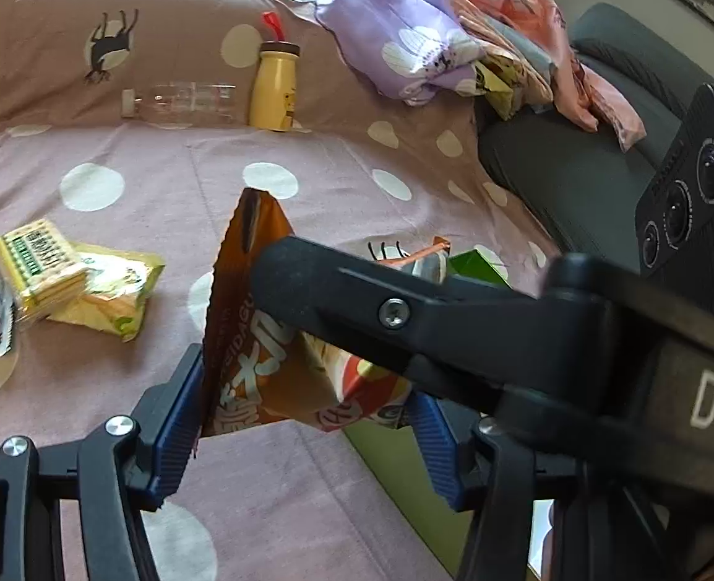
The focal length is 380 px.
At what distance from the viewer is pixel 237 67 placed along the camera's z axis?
467 millimetres

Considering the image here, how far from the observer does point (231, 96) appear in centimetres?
47.1

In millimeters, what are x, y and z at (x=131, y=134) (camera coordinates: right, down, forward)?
(-266, -183, 366)

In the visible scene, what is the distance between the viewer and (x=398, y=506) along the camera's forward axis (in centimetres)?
23.5

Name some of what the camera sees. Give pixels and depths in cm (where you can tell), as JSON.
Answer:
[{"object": "clear plastic bottle", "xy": [184, 102]}, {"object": "orange snack bag", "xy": [246, 347], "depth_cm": 9.2}, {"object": "yellow bottle", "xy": [273, 88], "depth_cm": 48.5}, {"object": "dark seat", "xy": [588, 161], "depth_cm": 70.8}, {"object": "pink dotted bedspread", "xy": [74, 420], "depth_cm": 17.6}]

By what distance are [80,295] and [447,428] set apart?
0.24 m

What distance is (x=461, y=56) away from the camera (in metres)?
0.57

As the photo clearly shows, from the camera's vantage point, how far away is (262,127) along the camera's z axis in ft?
1.64

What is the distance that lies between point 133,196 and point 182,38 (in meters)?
0.27

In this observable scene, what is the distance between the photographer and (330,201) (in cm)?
44.0

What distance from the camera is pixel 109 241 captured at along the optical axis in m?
0.27

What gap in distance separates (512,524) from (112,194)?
1.246ft

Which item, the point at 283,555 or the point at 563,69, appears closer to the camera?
the point at 283,555

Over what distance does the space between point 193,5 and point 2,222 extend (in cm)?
39.2

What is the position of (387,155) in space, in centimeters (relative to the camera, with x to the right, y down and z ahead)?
(5.6, -23.2, 62.7)

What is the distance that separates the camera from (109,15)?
1.032 ft

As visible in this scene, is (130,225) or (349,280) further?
(130,225)

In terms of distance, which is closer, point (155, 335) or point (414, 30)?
point (155, 335)
